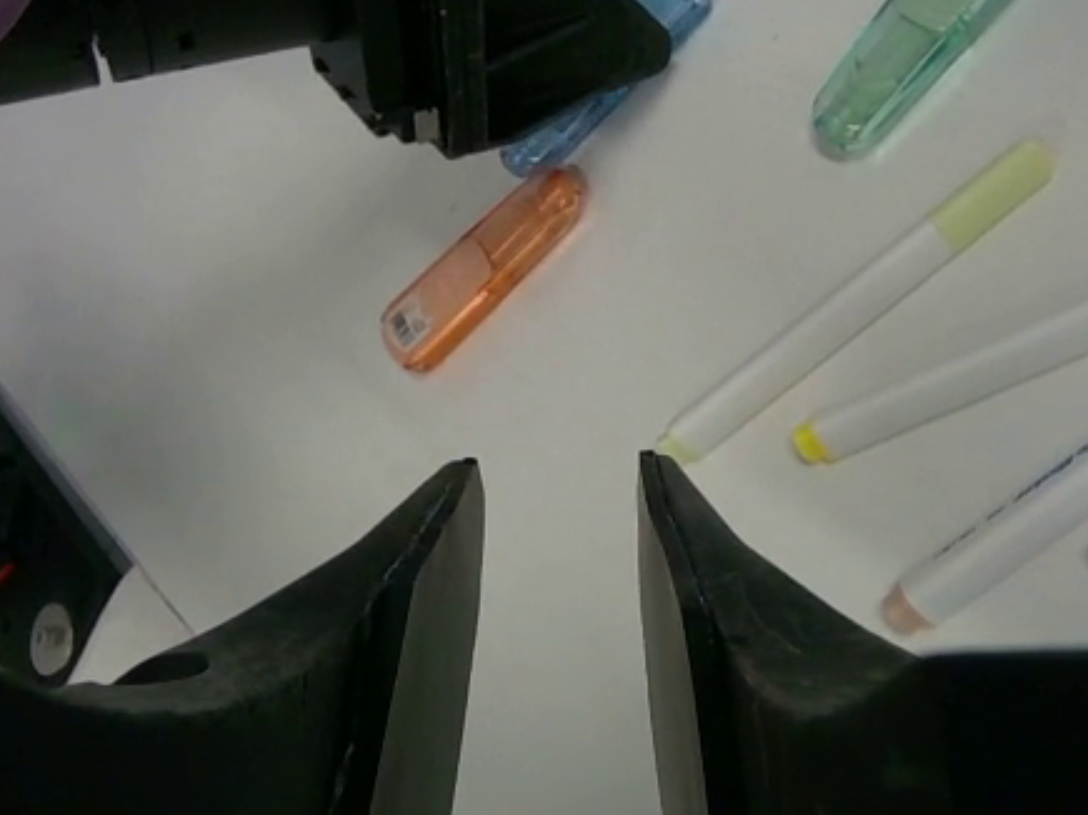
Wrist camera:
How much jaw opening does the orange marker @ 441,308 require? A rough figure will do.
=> around 24 mm
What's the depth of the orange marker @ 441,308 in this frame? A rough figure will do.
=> around 321 mm
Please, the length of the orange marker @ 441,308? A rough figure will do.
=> around 86 mm
